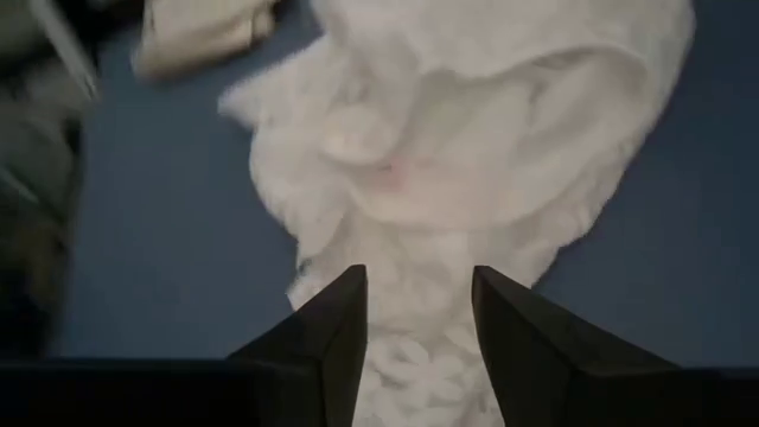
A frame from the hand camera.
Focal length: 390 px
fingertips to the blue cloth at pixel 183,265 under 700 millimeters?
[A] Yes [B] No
[A] Yes
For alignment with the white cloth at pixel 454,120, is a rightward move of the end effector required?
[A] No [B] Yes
[B] Yes
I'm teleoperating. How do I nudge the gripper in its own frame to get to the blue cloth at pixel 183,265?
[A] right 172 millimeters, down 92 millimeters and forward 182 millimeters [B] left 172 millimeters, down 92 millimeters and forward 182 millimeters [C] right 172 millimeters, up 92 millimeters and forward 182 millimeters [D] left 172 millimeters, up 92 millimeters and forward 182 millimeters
[B] left 172 millimeters, down 92 millimeters and forward 182 millimeters
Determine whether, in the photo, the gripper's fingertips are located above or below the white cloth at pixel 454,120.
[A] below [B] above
[A] below
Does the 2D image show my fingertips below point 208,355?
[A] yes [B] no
[B] no
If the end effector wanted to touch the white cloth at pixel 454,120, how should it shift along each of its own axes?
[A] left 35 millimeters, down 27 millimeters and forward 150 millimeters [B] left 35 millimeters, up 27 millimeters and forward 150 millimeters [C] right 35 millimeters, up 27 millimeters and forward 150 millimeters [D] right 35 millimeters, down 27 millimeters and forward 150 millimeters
[C] right 35 millimeters, up 27 millimeters and forward 150 millimeters
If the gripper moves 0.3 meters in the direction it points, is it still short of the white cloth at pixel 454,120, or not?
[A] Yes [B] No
[B] No
